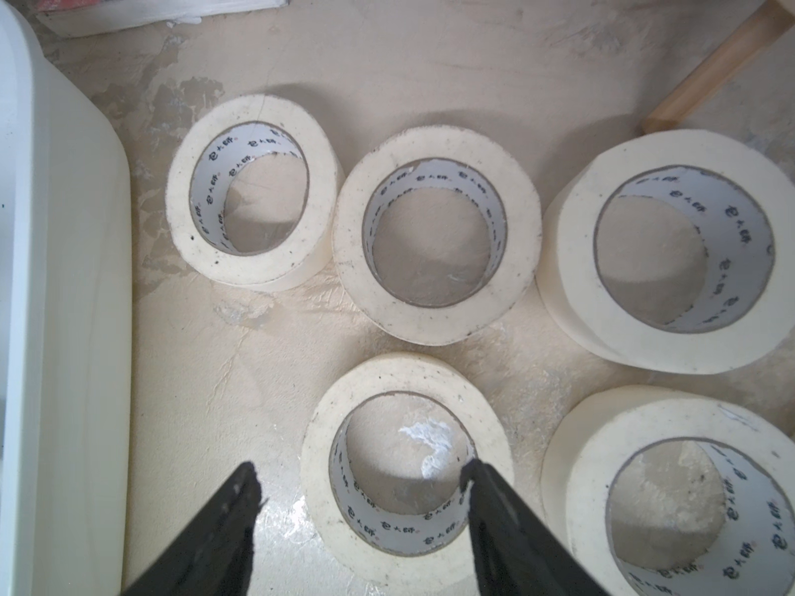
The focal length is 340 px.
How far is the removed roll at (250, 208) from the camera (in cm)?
20.1
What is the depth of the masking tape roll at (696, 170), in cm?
16.2
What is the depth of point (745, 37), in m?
0.155
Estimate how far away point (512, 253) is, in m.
0.182
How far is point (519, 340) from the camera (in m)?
0.212
